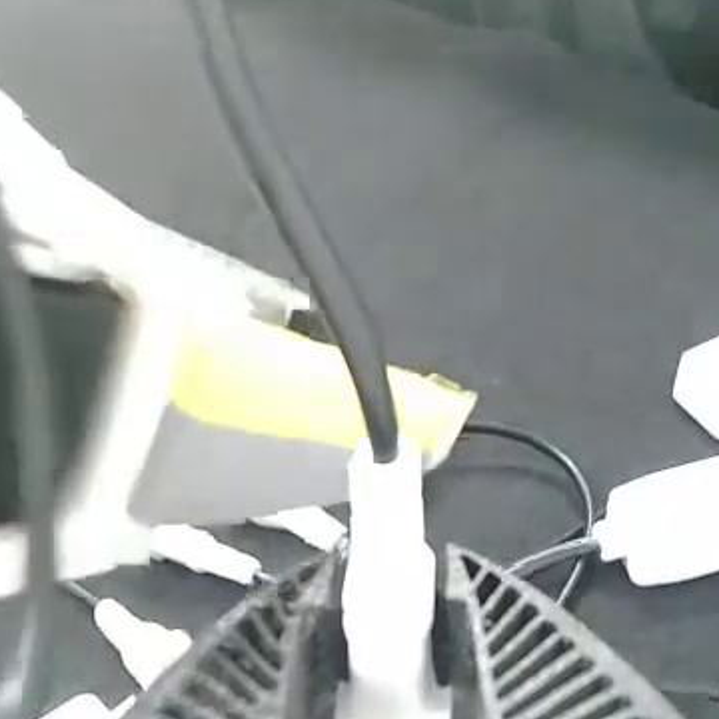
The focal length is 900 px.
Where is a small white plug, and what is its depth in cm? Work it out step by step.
Position in the image: (680, 524)
Edges: (677, 468), (706, 574)
Span in the image = √((706 − 677)² + (574 − 468)²) = 110 px
Real span ≈ 3.4 cm
Distance from the camera = focal length × real span ÷ span in the image = 900 × 3.4 ÷ 110 = 27.8 cm
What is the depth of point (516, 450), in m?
0.316
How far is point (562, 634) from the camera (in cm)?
10.8
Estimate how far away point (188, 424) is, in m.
0.132
